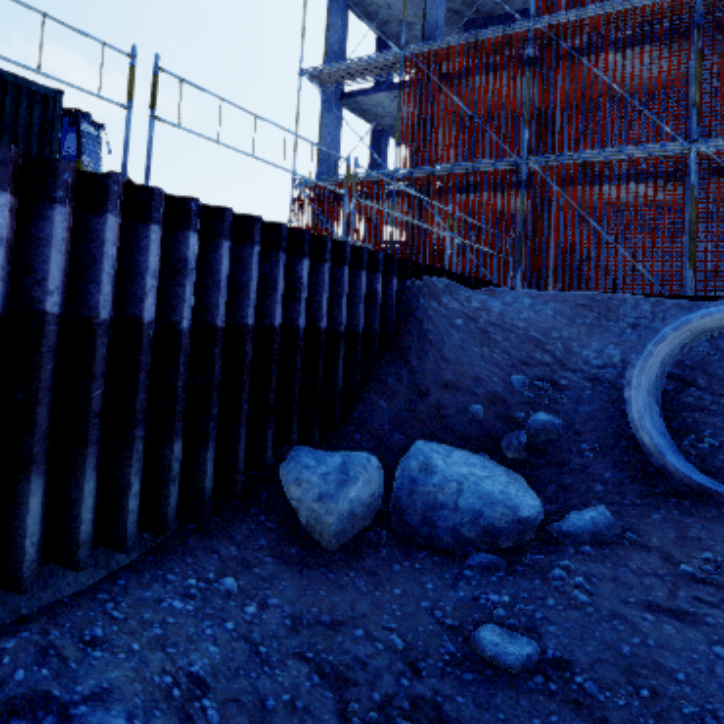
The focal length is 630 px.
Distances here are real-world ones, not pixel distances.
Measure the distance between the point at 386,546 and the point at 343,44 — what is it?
21842 mm

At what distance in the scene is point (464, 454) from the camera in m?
7.48

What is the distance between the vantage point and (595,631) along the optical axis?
556cm

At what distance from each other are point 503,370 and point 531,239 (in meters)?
9.13

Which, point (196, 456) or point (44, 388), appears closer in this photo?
point (44, 388)

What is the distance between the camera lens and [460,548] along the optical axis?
22.1ft

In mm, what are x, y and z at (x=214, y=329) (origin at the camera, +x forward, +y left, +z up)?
(6358, 1556, 349)

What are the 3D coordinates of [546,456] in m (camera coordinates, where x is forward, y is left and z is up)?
(8.41, -2.25, -1.13)

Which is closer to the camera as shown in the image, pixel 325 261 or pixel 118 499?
pixel 118 499

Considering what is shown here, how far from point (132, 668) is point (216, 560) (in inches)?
62.6

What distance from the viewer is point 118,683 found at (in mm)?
4140

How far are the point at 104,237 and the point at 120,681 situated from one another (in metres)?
3.28

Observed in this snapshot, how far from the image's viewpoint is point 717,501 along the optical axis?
23.6 ft

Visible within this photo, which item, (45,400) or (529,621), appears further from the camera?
(529,621)

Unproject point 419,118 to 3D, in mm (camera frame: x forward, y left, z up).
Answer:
(19283, -1746, 7703)

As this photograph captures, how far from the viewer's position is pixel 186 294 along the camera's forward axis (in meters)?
5.93

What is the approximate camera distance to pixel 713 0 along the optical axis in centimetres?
1643

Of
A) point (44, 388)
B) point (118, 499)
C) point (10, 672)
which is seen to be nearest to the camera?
point (10, 672)

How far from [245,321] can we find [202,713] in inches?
146

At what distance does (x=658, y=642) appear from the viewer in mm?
5434

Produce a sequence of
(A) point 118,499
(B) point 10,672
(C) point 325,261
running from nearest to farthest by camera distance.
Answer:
(B) point 10,672 < (A) point 118,499 < (C) point 325,261

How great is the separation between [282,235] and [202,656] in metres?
4.39

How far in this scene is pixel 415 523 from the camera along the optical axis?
22.5 ft
